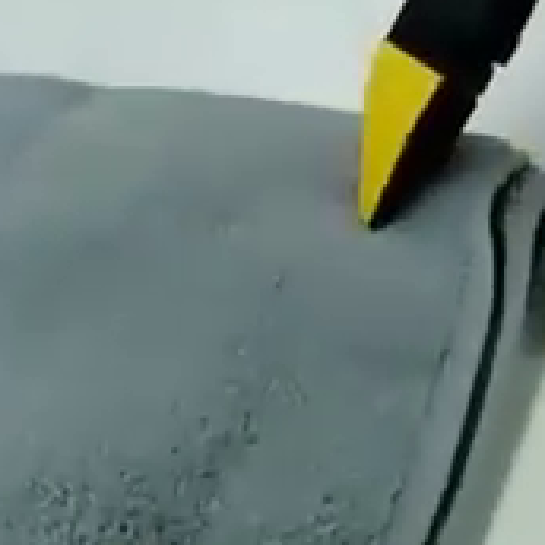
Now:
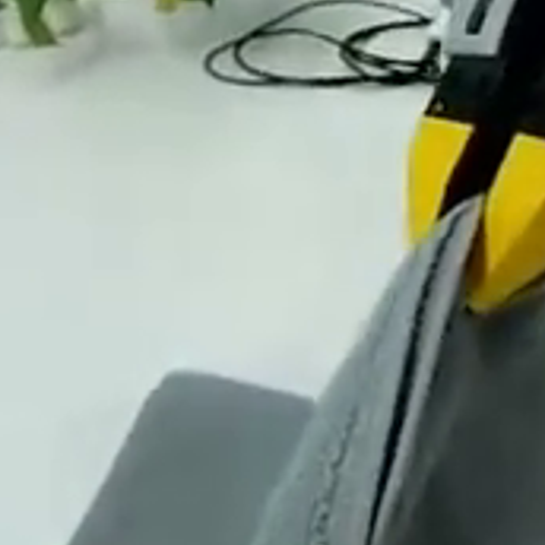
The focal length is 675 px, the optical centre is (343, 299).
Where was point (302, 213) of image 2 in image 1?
out of view
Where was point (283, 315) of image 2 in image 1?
[133, 45]
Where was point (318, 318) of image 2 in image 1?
[172, 41]
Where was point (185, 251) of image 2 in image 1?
[47, 17]
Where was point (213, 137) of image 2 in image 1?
out of view
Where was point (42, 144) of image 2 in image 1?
out of view
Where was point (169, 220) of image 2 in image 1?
out of view
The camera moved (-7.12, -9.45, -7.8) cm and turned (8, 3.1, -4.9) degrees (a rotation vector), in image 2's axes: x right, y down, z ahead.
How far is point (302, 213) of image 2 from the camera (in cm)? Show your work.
Same point in image 1: out of view, so can't triangulate
Depth ~ 44.5 cm
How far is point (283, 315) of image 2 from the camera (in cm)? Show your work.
Same point in image 1: (133, 45)
Lens distortion: too large to triangulate
Depth ~ 37.3 cm
